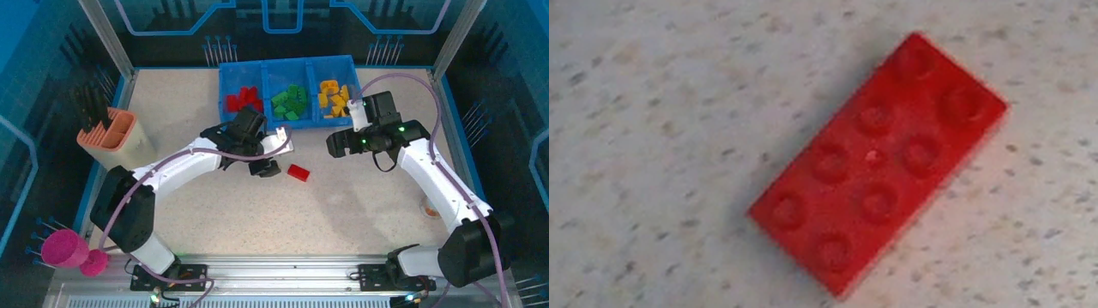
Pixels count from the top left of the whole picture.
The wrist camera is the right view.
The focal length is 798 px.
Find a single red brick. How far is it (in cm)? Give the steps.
Location: (878, 164)
Edges: (792, 256), (964, 68)
Size in the image = √((964 − 792)² + (256 − 68)²) = 255 px
True size ≈ 6.3 cm
Depth = focal length × true size ÷ size in the image = 798 × 6.3 ÷ 255 = 19.7 cm
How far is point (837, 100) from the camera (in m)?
0.220
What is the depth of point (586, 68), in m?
0.233
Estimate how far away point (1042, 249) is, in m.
0.205
